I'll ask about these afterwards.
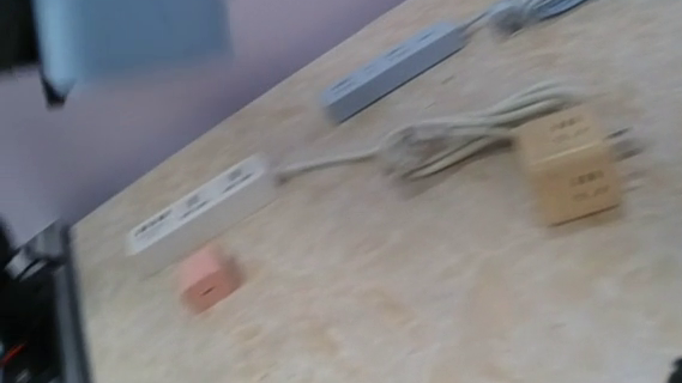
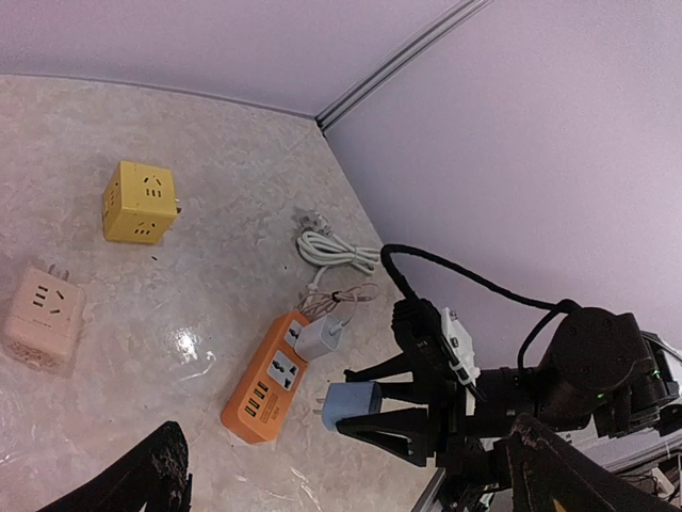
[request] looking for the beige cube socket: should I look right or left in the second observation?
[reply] Left
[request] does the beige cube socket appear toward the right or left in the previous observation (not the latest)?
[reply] Right
